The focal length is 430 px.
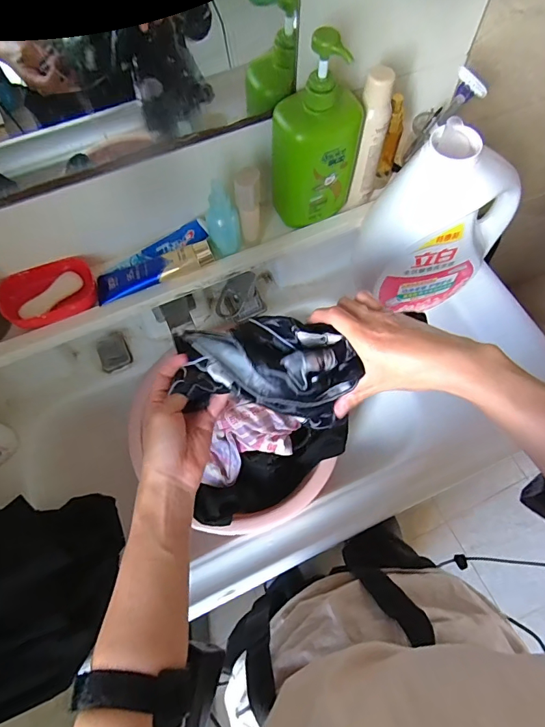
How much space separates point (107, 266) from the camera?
23.62 inches

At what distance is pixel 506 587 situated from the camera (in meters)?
1.210

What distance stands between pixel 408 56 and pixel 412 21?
0.042 m

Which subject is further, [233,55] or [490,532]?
[490,532]

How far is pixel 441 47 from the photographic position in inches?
21.47

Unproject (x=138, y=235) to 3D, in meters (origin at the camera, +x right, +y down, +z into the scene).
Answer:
(-0.188, -0.179, 0.598)

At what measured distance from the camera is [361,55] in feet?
1.670

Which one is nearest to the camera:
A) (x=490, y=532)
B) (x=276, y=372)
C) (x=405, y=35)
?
(x=276, y=372)

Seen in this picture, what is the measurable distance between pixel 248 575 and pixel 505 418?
1.300ft

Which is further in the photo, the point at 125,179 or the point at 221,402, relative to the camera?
the point at 125,179

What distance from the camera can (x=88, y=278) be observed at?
577 mm

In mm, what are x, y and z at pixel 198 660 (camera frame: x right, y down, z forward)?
(-61, 244, 351)

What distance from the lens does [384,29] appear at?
488 mm

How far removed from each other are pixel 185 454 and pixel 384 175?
50.6 centimetres

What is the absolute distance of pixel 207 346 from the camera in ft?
1.323

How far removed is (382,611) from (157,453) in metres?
0.272

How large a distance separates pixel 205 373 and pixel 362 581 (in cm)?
29.3

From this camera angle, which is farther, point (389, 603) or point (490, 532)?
point (490, 532)

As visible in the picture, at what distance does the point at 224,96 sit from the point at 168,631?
781 millimetres

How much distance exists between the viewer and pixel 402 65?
54.1 centimetres

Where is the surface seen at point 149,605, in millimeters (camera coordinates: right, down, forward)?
(-96, 189, 333)

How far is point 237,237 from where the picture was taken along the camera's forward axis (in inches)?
22.67

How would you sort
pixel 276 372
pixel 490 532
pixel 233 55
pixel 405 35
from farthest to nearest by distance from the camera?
pixel 490 532
pixel 233 55
pixel 405 35
pixel 276 372
